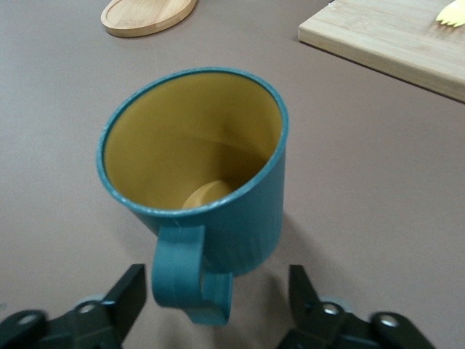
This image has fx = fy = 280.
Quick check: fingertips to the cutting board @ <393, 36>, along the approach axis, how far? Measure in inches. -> Roughly 5 in
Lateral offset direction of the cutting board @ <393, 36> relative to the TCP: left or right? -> Right
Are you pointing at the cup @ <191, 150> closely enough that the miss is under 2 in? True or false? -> False
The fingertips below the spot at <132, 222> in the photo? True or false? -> True
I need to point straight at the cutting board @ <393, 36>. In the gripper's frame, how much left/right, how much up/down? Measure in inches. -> 6 in right, 7 in up
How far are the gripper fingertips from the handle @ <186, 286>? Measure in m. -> Roughly 0.07 m
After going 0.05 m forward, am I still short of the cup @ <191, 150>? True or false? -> False
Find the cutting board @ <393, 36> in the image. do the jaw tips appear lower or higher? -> Lower
